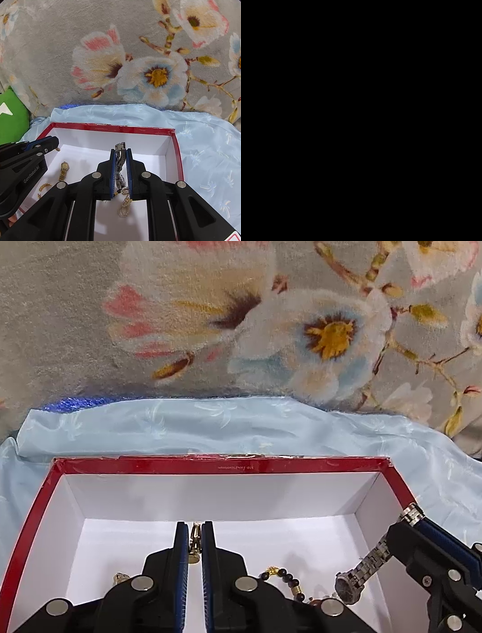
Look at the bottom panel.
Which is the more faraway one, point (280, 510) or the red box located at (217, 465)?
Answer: point (280, 510)
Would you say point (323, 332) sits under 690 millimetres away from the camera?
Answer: yep
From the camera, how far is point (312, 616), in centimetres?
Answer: Depth: 6.7 centimetres.
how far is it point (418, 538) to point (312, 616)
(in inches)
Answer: Best guess: 3.0 inches.
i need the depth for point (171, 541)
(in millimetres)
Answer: Roughly 255 millimetres.
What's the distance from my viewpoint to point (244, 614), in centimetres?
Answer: Close to 6.8 centimetres.
